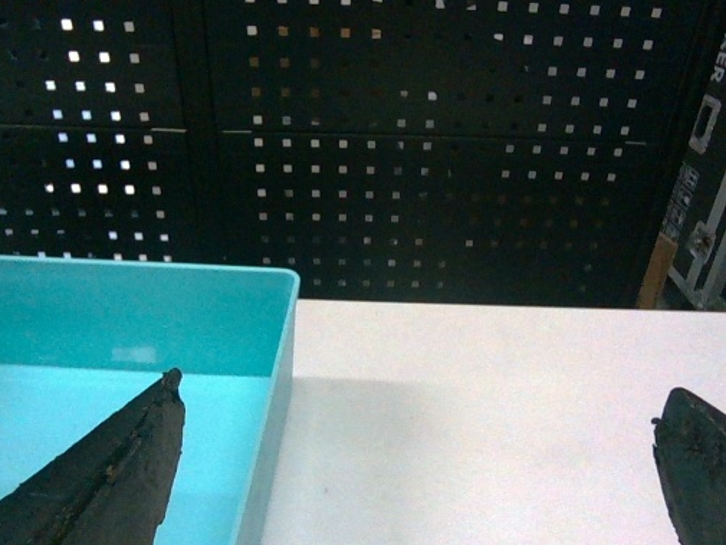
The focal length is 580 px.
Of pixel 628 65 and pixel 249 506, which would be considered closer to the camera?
pixel 249 506

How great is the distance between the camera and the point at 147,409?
0.291 feet

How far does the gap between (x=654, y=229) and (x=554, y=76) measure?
27.4cm

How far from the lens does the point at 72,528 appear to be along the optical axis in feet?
0.23

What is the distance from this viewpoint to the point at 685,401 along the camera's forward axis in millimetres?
92

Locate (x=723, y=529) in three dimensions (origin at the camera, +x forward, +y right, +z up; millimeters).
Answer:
(82, 52, -37)

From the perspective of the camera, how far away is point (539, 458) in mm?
415

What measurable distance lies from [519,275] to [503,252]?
49mm

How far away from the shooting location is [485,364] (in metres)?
0.49

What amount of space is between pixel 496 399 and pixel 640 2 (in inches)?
20.67

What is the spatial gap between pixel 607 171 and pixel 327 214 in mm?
394

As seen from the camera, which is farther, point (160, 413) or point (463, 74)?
point (463, 74)

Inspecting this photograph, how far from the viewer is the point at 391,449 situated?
1.371ft

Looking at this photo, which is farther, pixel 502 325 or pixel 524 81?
pixel 524 81

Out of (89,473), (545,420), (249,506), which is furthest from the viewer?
(545,420)

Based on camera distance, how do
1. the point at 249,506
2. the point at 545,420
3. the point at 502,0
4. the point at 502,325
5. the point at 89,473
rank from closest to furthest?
1. the point at 89,473
2. the point at 249,506
3. the point at 545,420
4. the point at 502,325
5. the point at 502,0

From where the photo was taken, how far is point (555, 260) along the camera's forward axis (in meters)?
0.86

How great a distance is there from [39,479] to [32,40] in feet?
2.55

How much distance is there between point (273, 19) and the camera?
2.224ft

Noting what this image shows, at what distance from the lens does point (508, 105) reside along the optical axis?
2.423 feet

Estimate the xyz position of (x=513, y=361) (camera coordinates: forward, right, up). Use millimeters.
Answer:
(497, 131, -77)

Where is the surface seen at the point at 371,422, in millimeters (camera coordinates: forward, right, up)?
(439, 7, -114)

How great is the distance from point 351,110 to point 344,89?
0.090 feet
